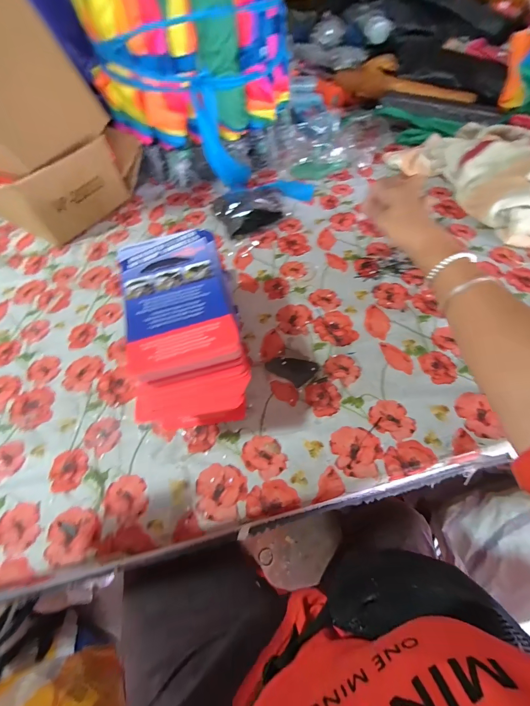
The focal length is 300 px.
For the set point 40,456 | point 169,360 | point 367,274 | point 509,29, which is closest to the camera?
point 169,360

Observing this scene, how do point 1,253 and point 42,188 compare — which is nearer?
point 42,188

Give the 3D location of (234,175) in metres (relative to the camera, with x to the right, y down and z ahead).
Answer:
(-0.055, -0.321, 0.547)

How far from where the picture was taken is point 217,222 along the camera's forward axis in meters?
0.494

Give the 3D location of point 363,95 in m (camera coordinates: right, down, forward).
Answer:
(0.223, -0.582, 0.684)

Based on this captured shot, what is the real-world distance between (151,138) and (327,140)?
0.309 metres

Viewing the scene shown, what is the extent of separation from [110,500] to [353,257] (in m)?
0.420

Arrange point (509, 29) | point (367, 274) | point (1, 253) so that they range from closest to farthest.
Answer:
1. point (367, 274)
2. point (1, 253)
3. point (509, 29)

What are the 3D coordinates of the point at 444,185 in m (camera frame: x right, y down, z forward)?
(0.309, -0.290, 0.522)

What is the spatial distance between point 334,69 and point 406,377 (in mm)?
747

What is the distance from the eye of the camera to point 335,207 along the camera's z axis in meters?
0.512

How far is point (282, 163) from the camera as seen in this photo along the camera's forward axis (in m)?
0.603

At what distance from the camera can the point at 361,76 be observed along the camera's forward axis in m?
0.665

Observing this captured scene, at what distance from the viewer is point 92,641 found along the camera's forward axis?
0.734m

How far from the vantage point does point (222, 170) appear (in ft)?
1.738

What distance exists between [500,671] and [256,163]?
2.359ft

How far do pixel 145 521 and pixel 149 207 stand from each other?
514mm

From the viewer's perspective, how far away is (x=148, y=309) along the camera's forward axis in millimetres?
272

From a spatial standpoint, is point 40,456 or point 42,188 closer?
point 40,456

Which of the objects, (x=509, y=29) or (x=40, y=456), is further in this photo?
(x=509, y=29)

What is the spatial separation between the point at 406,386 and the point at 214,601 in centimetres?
37.0

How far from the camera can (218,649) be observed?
32.9 cm

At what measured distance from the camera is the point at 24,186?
16.59 inches
